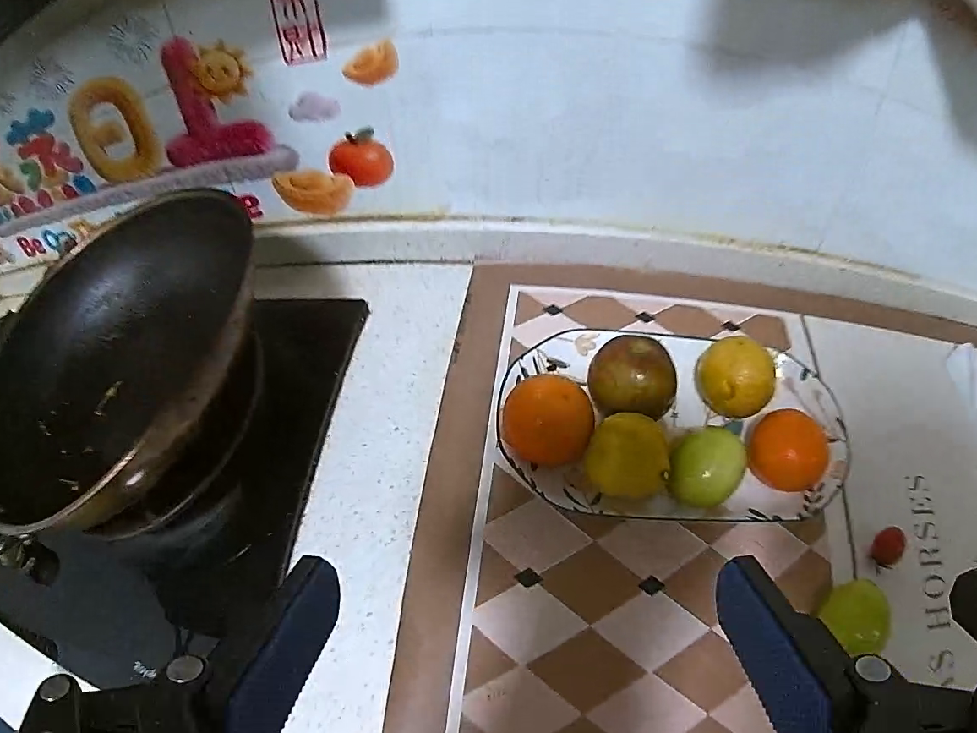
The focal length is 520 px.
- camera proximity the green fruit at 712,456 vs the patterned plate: The green fruit
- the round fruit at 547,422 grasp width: 62 mm
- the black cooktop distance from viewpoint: 303 mm
